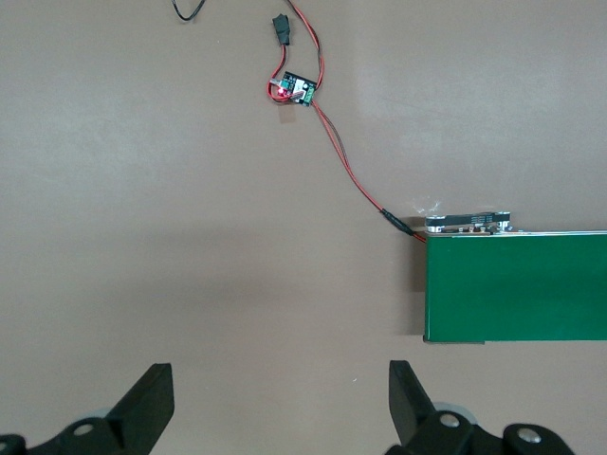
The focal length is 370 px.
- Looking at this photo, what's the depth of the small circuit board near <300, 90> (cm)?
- 52.3 cm
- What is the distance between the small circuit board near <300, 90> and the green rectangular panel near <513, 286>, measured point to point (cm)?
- 39.9 cm
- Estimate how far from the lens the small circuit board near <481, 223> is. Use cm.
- 50.1 cm
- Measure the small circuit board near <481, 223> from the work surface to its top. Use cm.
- 6.6 cm
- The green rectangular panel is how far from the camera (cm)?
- 49.0 cm
